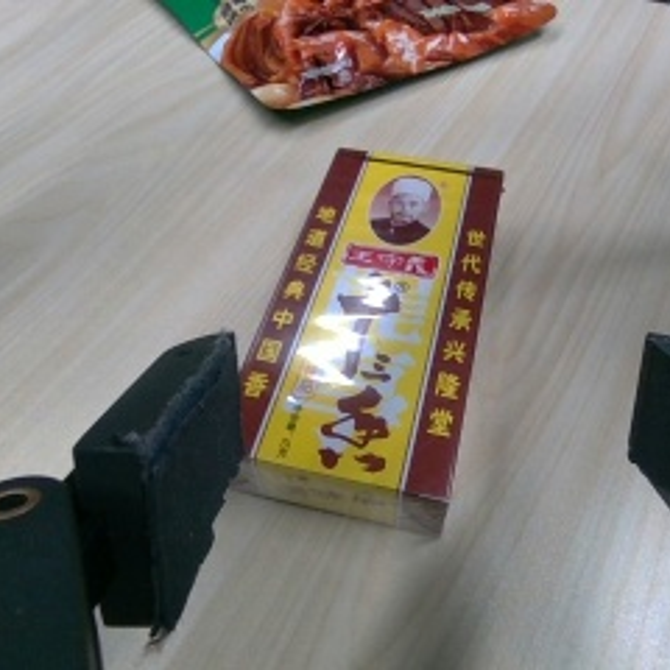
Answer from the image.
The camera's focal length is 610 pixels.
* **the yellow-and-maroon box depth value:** 162 mm.
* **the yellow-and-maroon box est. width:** 57 mm.
